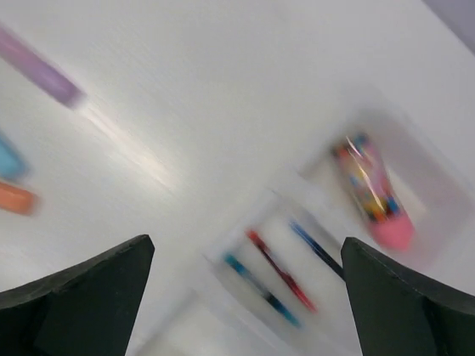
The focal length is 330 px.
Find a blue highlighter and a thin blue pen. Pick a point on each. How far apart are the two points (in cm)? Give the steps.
Blue highlighter: at (0, 157), depth ≈ 31.0 cm
Thin blue pen: at (244, 272), depth ≈ 35.6 cm
Gap in the image plane ≈ 25.6 cm
Depth gap = 35.6 − 31.0 = 4.6 cm
Straight-line distance = √(gap in the image plane² + depth gap²) = √(25.6² + 4.6²) = 26.0 cm
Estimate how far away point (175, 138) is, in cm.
35.0
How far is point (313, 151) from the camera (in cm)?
37.0
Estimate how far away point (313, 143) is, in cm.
37.3
